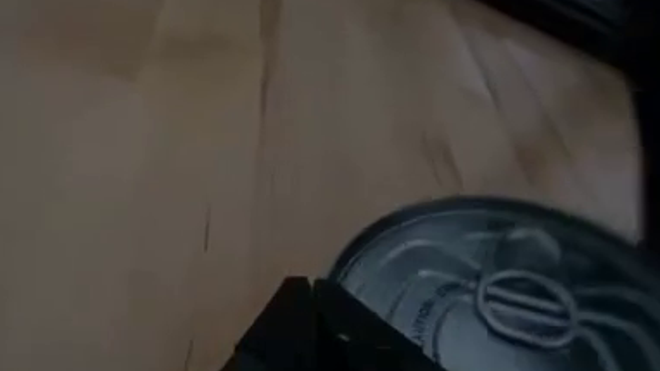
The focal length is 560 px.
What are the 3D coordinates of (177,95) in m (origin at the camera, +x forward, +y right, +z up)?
(0.189, -0.053, 0.031)

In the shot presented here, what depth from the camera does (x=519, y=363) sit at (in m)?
0.119

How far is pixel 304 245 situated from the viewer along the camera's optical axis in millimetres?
165

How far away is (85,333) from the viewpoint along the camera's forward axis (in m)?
0.114

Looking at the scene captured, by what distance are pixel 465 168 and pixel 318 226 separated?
98 mm

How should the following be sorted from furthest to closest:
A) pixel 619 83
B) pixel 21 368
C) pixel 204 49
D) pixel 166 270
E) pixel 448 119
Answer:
pixel 619 83, pixel 448 119, pixel 204 49, pixel 166 270, pixel 21 368

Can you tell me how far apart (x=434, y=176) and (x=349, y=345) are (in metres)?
0.161

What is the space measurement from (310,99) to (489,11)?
0.878 feet

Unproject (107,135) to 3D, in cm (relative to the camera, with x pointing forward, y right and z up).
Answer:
(16.0, -6.6, 1.5)

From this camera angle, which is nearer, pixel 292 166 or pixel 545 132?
pixel 292 166

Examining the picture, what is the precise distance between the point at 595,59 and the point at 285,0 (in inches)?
12.30

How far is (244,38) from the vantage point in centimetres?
23.9

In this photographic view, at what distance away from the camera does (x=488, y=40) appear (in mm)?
389

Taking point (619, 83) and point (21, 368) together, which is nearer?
point (21, 368)

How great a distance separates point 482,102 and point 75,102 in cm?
21.6

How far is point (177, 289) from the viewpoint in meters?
0.134

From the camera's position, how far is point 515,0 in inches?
18.34

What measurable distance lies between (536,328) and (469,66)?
0.240m

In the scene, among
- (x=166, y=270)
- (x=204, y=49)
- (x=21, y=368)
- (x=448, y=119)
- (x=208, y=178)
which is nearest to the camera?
(x=21, y=368)

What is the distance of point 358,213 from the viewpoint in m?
0.188

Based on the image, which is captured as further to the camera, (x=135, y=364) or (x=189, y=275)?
(x=189, y=275)

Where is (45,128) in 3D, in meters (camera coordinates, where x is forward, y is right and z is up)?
(0.150, -0.080, 0.016)

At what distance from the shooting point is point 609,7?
0.517 meters
